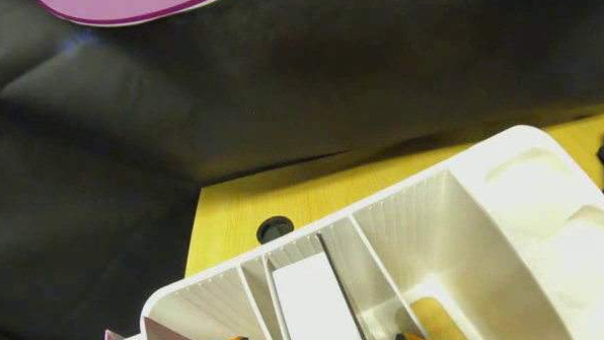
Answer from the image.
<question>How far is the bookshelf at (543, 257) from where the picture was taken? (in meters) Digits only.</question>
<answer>0.156</answer>
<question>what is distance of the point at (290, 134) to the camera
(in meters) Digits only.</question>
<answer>0.399</answer>
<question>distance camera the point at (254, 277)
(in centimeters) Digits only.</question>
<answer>19.6</answer>
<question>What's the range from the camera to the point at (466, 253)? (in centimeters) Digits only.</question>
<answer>23.4</answer>
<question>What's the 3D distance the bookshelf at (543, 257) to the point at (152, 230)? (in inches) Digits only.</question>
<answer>20.0</answer>
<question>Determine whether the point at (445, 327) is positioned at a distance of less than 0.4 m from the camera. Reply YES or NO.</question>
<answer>YES</answer>
